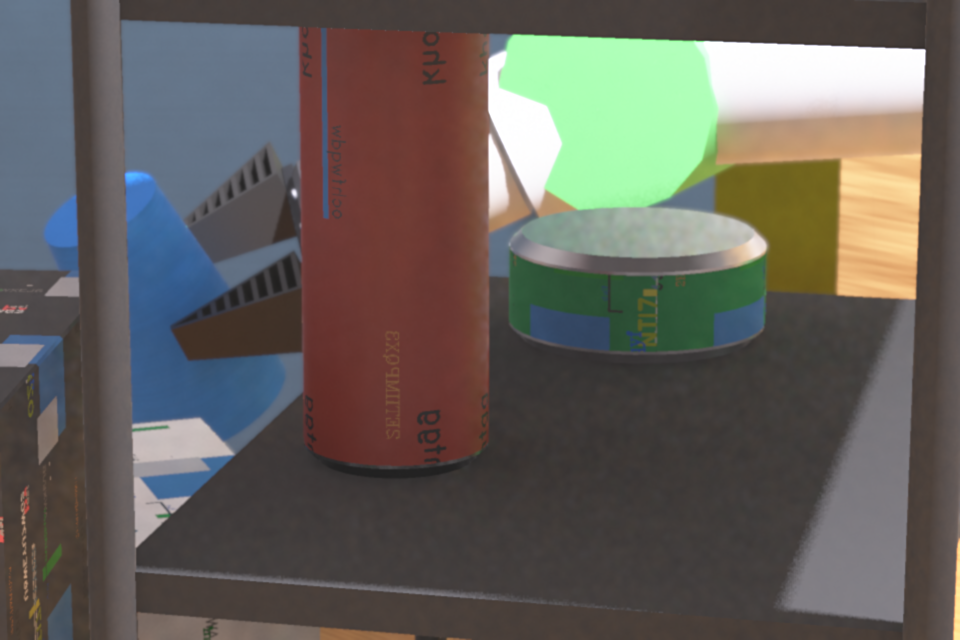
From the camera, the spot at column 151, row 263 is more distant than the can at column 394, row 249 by 49 centimetres.
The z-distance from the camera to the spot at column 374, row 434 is 84 centimetres.
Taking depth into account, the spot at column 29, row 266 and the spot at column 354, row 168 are 245 centimetres apart.
